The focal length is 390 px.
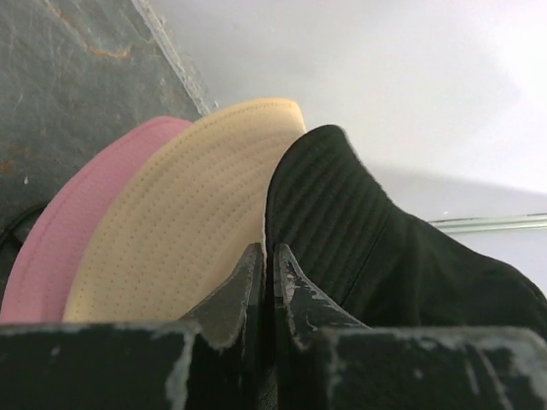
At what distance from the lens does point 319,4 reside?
0.45m

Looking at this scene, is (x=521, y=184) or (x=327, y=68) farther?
(x=521, y=184)

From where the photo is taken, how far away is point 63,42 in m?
0.32

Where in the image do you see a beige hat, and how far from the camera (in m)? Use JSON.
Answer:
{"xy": [190, 220], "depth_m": 0.183}

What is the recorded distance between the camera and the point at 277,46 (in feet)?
1.65

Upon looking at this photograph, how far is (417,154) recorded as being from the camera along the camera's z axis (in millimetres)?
723

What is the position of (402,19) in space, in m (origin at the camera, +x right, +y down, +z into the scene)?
(0.158, -0.227, 0.463)

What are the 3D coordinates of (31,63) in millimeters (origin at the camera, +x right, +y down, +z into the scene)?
(-186, -109, 291)

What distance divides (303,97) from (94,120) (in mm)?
324

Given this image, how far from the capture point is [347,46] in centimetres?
50.1

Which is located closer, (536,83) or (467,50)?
(467,50)

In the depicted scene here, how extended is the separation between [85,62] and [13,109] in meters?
0.10

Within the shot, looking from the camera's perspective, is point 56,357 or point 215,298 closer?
point 56,357

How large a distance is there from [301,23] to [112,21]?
21.9 centimetres

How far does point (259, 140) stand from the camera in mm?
206

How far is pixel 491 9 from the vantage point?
448mm

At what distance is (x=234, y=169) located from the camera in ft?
0.64

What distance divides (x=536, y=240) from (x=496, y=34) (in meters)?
0.71
